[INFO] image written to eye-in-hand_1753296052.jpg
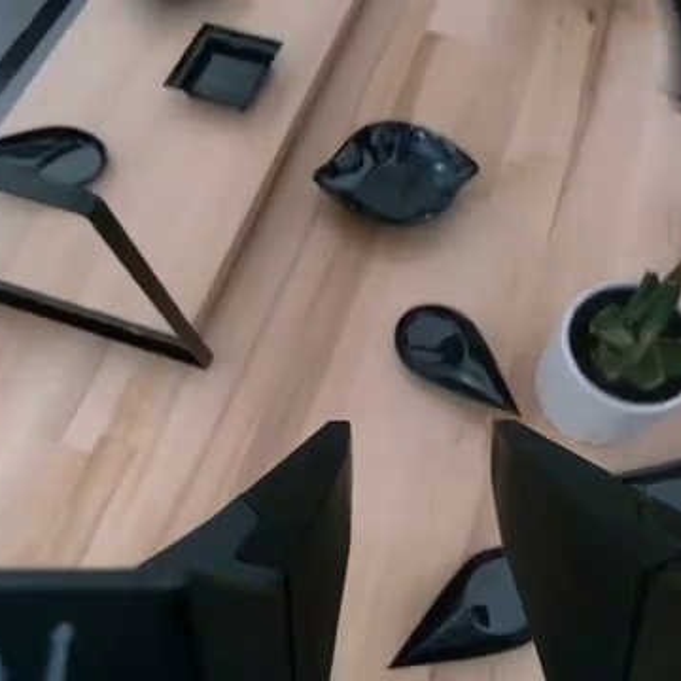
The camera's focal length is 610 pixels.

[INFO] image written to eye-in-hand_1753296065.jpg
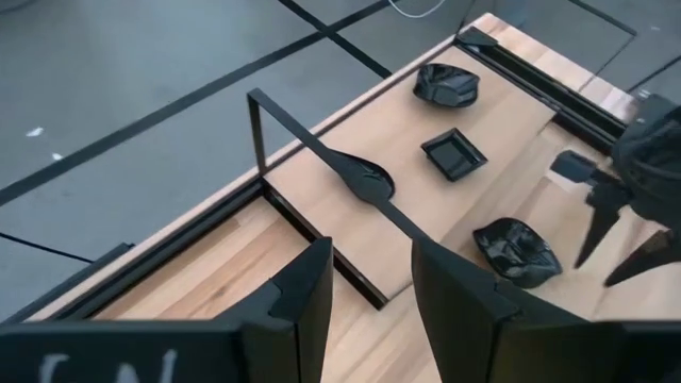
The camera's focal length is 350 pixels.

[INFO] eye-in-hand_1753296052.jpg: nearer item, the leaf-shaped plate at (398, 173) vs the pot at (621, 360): the pot
